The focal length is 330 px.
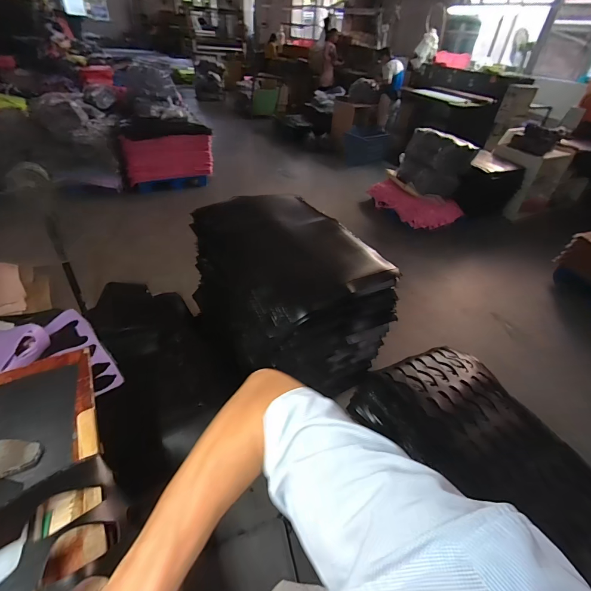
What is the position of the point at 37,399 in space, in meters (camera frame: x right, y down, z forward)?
(-0.571, 0.230, 0.733)

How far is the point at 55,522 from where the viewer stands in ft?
1.892

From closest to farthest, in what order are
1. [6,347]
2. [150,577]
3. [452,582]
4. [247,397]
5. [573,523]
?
1. [452,582]
2. [150,577]
3. [247,397]
4. [573,523]
5. [6,347]

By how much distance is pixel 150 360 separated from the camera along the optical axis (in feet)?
4.648

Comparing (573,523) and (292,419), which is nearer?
(292,419)

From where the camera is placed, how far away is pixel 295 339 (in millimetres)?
1268

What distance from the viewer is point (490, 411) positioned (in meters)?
1.466

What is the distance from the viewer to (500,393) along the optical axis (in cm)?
158.6

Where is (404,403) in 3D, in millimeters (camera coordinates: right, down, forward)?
(476, 473, 1468)

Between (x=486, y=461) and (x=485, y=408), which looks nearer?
(x=486, y=461)

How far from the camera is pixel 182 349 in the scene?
60.24 inches

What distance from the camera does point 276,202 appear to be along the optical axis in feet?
5.544

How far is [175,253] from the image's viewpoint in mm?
2291

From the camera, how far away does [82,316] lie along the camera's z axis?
158.4 centimetres

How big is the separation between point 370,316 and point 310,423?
1167mm

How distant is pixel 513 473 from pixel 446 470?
0.230 m

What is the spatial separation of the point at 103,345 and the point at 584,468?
2.012 m

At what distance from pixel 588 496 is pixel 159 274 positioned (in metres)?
2.402

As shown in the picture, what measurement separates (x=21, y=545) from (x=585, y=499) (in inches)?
65.55

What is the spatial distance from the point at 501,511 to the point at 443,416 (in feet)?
4.504

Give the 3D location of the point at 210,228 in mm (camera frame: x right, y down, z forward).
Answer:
(-441, -345, 1713)

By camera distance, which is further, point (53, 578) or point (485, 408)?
point (485, 408)

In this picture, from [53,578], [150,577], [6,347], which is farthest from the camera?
[6,347]
